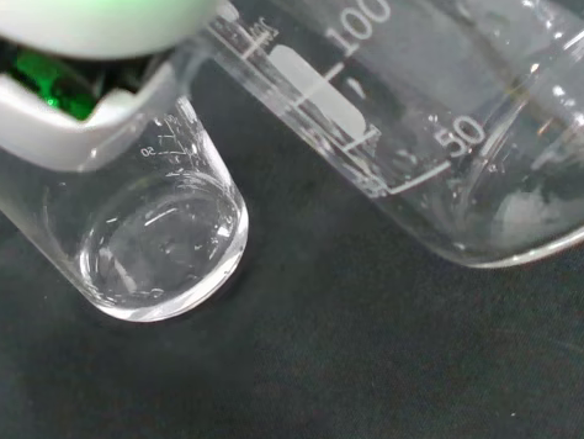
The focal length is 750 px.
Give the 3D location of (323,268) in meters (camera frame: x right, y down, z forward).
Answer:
(0.010, 0.015, 0.236)

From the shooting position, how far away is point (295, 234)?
248mm

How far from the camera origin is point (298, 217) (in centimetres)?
25.2

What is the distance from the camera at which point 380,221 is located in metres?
0.241

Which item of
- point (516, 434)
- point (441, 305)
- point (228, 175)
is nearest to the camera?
point (516, 434)

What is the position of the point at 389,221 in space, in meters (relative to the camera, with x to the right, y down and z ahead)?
(0.031, 0.001, 0.240)

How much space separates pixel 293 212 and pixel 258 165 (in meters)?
0.029

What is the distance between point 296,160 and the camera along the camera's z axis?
0.269 metres

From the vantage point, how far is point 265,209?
10.21 inches

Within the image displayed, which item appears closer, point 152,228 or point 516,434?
point 516,434

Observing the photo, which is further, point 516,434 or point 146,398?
point 146,398

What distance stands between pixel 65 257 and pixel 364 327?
0.305 ft

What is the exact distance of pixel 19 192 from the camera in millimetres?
205

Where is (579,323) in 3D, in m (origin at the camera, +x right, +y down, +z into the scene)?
(0.074, 0.027, 0.201)

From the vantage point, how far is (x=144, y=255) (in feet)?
0.794

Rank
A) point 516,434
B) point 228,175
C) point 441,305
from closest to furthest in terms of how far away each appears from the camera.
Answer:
point 516,434 < point 441,305 < point 228,175

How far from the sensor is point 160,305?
0.239 m

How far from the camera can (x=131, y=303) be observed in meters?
0.237

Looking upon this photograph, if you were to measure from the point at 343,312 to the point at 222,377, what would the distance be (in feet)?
0.133

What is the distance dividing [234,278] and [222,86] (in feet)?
0.323

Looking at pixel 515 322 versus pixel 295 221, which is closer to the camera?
pixel 515 322
